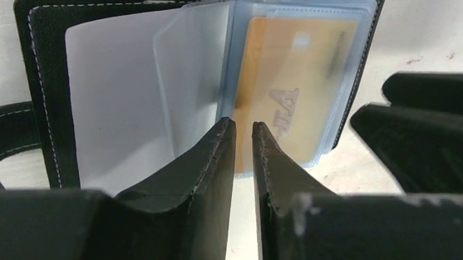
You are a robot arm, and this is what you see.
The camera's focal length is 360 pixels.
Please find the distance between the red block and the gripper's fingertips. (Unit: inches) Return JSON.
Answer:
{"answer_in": null}
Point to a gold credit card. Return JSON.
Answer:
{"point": [295, 82]}
